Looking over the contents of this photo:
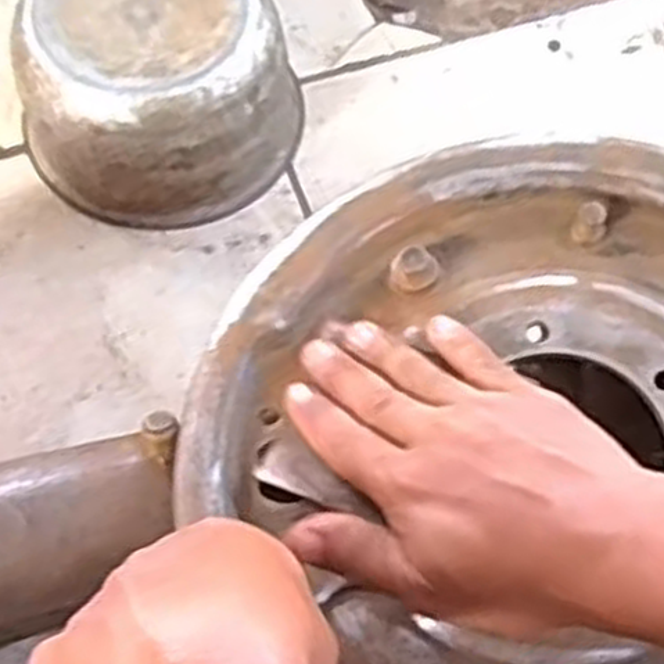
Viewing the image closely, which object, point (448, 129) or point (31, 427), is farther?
point (448, 129)

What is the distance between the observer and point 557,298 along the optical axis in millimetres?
470

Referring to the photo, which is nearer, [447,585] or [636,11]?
[447,585]

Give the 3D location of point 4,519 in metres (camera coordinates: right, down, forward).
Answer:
(-0.134, 0.077, 0.450)

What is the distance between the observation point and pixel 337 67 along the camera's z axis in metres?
0.999

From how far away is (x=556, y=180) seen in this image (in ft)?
1.583

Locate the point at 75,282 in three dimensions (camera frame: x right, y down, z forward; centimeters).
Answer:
(-20.5, -3.8, 89.8)

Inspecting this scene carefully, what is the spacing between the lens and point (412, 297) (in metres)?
0.481

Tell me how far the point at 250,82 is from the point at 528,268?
43.5cm

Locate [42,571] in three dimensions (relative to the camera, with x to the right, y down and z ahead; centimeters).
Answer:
(-11.9, 9.9, 44.9)

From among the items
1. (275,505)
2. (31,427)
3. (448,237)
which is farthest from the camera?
(31,427)

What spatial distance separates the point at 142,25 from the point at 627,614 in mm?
664

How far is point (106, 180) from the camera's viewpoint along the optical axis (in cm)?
88.4

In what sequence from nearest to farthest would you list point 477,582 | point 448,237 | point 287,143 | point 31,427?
1. point 477,582
2. point 448,237
3. point 31,427
4. point 287,143

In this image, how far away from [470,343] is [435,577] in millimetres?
109

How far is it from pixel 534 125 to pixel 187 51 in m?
0.317

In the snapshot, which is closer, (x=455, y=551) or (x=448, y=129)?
(x=455, y=551)

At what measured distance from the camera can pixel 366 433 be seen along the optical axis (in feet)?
1.399

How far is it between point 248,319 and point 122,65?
1.437 feet

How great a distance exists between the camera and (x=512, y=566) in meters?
0.356

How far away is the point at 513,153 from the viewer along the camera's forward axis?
1.612 ft

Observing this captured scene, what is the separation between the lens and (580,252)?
18.81 inches

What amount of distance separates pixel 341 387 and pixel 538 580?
12.8 centimetres
